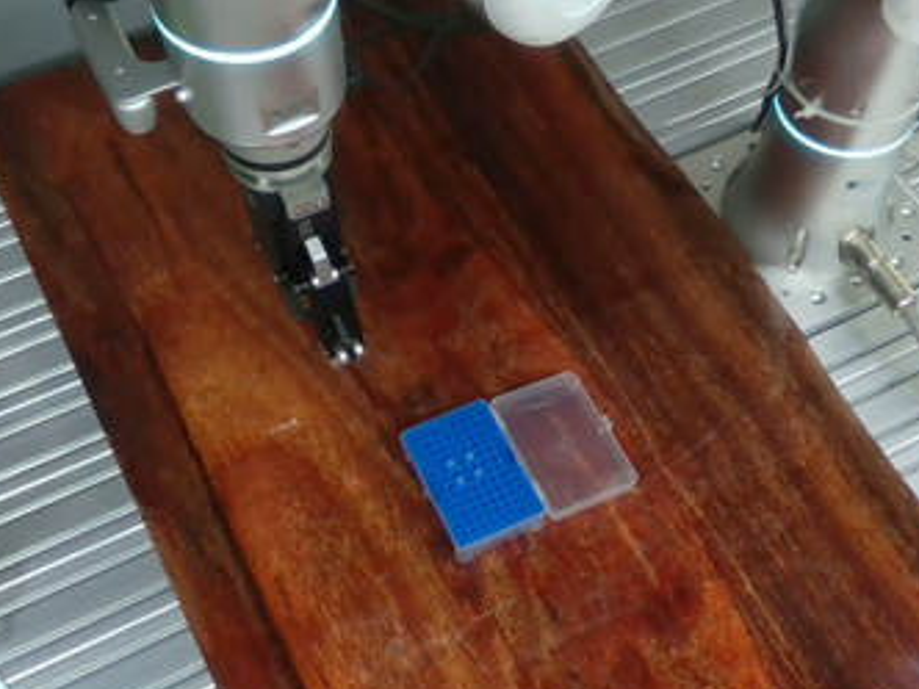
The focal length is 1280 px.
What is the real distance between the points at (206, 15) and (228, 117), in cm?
7.8
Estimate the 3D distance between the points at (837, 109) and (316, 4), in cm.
51.6
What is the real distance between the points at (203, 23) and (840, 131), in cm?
58.9
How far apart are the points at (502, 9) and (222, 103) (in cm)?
17.8
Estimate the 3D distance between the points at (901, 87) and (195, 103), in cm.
57.3
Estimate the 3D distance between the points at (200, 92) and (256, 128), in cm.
3.6
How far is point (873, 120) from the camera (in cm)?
104.2
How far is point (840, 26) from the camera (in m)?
0.98
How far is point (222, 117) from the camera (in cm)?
72.2
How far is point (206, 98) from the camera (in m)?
0.71
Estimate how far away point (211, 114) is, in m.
0.72
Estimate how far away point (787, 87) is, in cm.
106.9
